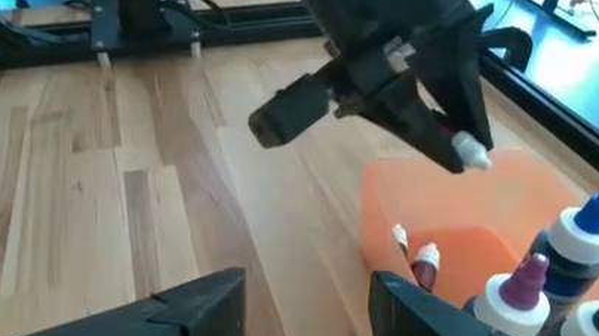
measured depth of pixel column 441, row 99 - 30 centimeters
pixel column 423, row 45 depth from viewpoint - 29 centimeters
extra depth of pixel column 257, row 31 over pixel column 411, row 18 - 39 centimeters
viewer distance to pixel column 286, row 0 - 71 centimeters
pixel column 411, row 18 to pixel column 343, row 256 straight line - 18 centimeters
